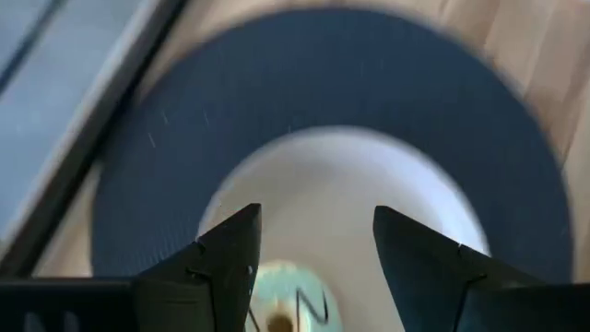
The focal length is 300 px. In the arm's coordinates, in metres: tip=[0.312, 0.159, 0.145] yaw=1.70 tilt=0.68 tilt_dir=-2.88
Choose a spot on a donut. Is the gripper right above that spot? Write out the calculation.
Donut: at (287, 304)
Spot straight below the gripper: (328, 246)
Gap right in the picture ~ -0.031 m
Gap up in the picture ~ -0.042 m
Picture right, in the arm's axes = (cos(yaw), sin(yaw)) = (cos(1.70), sin(1.70)) = (-0.129, 0.992)
Picture up, in the arm's axes = (-sin(yaw), cos(yaw)) = (-0.992, -0.129)
Move = gap right * picture right + gap up * picture up = -0.031 * (-0.129, 0.992) + (-0.042) * (-0.992, -0.129) = (0.046, -0.025) m
New position = tip + move = (0.312, 0.159) + (0.046, -0.025) = (0.358, 0.134) m
Length of the move = sqrt(0.046**2 + (-0.025)**2) = 0.052 m
Lined up (within 0.02 m)? 0.052 >= 0.02, so no
